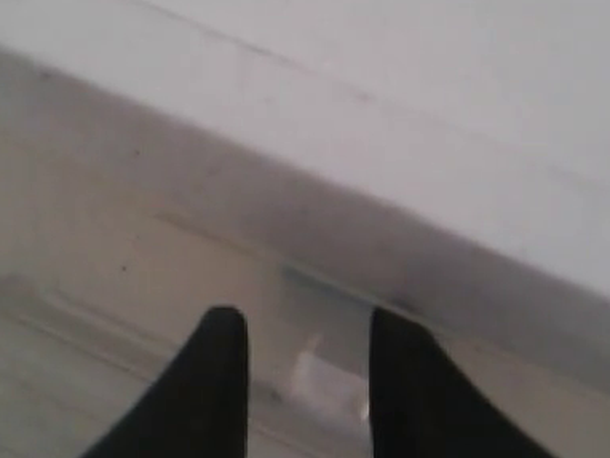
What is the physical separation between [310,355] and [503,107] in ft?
0.180

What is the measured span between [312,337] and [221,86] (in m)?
0.056

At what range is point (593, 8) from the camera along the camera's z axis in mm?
148

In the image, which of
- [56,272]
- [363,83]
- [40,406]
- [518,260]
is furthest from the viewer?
[40,406]

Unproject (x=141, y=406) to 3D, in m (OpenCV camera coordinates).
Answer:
(-0.018, 0.019, 0.089)

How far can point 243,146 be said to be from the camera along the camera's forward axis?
101 mm

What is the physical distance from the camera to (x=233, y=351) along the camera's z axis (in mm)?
102

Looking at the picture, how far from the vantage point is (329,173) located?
10.1 centimetres

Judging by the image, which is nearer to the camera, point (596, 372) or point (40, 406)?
point (596, 372)

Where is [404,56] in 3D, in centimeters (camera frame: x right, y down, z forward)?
(1.7, -2.9, 12.8)

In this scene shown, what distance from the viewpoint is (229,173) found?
0.104 meters

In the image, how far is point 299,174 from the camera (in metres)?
0.101

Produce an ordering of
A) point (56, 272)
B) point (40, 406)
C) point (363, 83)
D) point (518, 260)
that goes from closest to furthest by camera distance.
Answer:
point (518, 260) < point (363, 83) < point (56, 272) < point (40, 406)

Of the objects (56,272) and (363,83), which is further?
(56,272)

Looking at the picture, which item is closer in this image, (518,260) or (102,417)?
(518,260)

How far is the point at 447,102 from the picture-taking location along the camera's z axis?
12.3 centimetres

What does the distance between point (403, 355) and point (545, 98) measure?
0.054m

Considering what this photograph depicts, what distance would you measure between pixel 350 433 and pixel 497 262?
0.165 ft

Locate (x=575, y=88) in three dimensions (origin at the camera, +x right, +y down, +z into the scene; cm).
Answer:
(4.6, -2.4, 13.2)

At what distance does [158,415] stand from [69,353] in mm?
93

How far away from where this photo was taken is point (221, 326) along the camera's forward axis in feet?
0.355

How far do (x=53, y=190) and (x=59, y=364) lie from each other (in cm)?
5.2

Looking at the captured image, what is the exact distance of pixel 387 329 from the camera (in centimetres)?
10.8
